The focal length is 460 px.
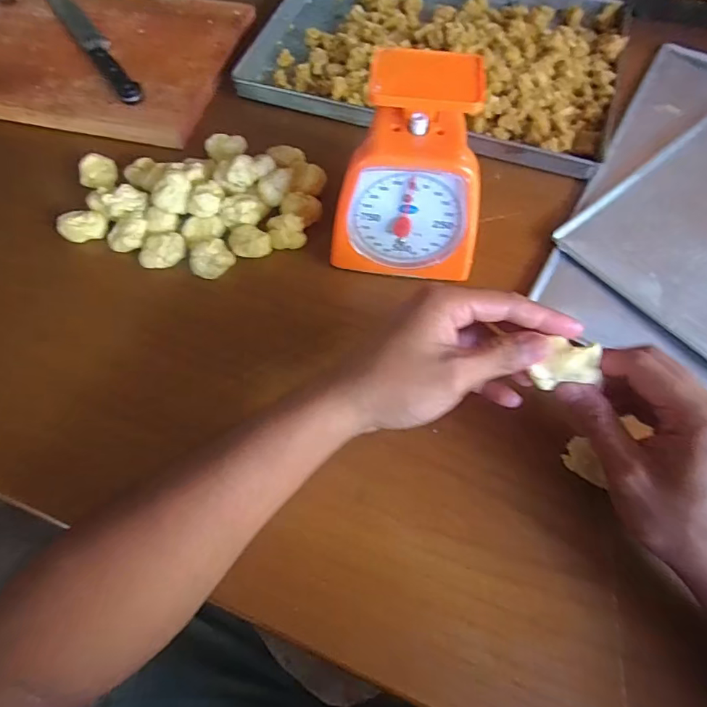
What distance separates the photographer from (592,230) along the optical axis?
1.458 feet

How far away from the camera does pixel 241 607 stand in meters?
0.317

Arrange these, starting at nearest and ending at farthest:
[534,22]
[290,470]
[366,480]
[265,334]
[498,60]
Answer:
[290,470] < [366,480] < [265,334] < [498,60] < [534,22]

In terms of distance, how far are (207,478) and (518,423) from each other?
0.232 metres

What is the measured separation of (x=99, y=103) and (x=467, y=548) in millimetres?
588

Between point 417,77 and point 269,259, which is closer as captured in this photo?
point 417,77

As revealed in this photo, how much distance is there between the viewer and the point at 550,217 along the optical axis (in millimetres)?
455

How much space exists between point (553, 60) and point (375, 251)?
32.4 cm

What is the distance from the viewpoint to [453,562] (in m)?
0.337

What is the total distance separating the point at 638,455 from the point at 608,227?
25.4cm

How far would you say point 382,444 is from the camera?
36.0 centimetres

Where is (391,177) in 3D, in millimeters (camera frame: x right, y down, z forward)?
(28, -136, 349)

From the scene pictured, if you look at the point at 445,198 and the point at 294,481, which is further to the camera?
the point at 445,198

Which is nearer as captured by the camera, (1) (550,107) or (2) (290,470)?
(2) (290,470)

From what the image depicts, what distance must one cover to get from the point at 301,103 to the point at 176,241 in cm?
23.6

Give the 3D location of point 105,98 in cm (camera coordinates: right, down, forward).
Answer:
(-28.8, -29.5, 49.8)

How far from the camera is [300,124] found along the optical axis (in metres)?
0.512

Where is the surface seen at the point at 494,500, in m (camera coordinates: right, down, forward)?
(0.100, 0.105, 0.347)

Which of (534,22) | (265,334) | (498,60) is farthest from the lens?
(534,22)

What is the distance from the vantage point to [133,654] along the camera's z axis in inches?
10.59

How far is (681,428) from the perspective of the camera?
0.268 meters

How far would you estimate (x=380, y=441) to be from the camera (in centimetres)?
36.0

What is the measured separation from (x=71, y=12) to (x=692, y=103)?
77.8 centimetres
